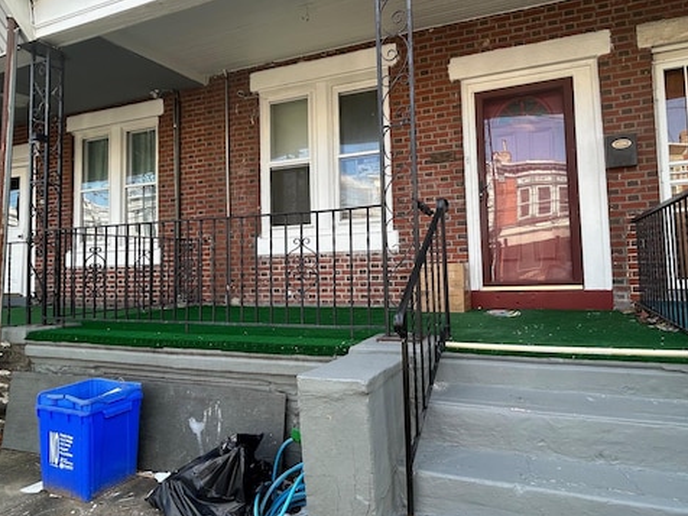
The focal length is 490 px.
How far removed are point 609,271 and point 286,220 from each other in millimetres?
3240

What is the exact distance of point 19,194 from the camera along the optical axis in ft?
26.4

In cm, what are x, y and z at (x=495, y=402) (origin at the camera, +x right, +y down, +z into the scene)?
(76, 72, 240)

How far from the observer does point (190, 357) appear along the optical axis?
3.46 meters

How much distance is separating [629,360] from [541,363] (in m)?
0.43

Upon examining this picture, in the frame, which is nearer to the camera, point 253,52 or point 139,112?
point 253,52

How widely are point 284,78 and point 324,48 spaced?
0.59 meters

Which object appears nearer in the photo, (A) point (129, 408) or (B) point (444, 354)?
(B) point (444, 354)

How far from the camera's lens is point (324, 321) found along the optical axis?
4120mm

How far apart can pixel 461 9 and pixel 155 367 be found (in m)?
4.07

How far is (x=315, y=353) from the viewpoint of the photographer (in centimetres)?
306

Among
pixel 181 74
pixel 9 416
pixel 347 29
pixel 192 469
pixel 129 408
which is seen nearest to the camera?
pixel 192 469

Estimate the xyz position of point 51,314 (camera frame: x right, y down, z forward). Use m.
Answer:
(-2.99, 0.57, 5.34)

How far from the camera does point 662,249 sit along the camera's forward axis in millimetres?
3048

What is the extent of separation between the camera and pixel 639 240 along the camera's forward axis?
3788 mm

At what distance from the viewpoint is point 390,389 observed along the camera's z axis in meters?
2.30

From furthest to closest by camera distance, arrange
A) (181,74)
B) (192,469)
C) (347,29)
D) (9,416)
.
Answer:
(181,74)
(347,29)
(9,416)
(192,469)

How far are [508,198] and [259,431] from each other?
3078 millimetres

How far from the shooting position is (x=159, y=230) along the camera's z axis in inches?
244

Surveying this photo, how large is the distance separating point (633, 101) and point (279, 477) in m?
4.09

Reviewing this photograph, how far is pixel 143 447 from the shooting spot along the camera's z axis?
3.48 meters

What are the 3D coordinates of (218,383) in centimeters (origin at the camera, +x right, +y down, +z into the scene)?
(-82, 84, 338)

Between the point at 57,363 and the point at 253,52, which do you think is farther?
the point at 253,52
